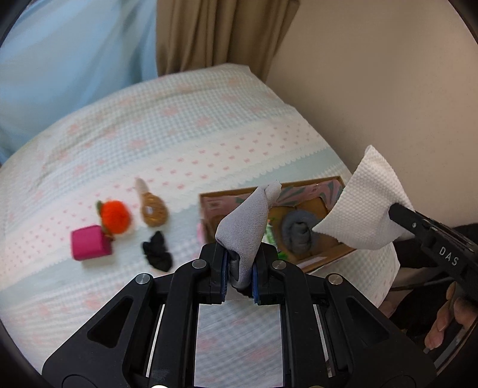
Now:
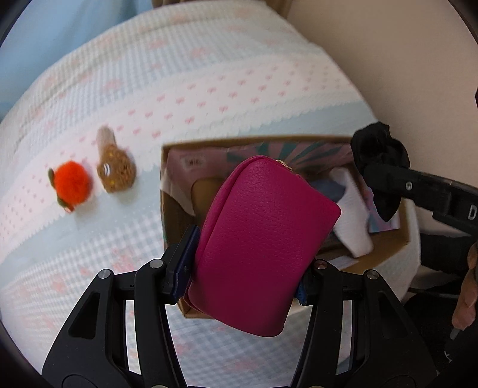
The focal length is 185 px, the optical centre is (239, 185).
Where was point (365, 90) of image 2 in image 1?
[333, 135]
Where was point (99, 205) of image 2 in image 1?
[138, 237]
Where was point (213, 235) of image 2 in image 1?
moved
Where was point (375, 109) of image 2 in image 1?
[340, 151]
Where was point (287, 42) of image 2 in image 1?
[268, 107]
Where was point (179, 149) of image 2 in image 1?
[208, 197]
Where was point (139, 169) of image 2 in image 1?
[170, 210]
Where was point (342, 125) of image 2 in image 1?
[311, 170]
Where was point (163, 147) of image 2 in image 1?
[200, 195]
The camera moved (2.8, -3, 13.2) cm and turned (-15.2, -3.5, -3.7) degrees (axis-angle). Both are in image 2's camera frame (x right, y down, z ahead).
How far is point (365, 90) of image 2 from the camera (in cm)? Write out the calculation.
In image 1: (333, 135)
Lens distortion: too large to triangulate
Depth ≈ 45.1 cm
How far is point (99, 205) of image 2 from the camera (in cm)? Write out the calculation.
In image 1: (138, 237)
Lens distortion: too large to triangulate
Depth ≈ 23.0 cm
